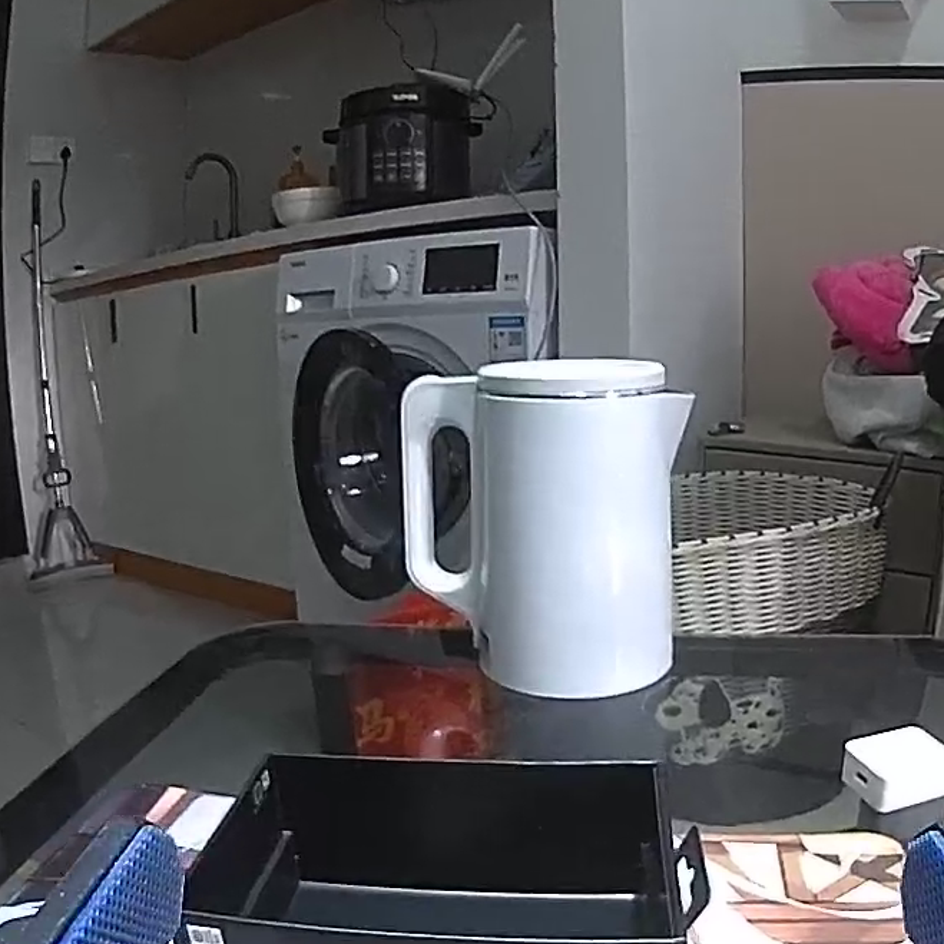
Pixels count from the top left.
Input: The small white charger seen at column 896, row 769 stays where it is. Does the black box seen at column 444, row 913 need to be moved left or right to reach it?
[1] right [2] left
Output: [1] right
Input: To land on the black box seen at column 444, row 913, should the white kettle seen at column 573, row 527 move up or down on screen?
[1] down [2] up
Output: [1] down
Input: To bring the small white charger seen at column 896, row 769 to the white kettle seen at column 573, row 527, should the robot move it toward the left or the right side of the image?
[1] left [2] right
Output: [1] left
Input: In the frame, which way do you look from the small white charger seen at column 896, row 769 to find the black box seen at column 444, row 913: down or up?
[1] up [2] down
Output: [2] down
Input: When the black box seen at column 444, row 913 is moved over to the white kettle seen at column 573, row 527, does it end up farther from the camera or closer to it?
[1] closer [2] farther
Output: [2] farther
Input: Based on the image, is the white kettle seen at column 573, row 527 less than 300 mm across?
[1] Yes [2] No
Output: [1] Yes
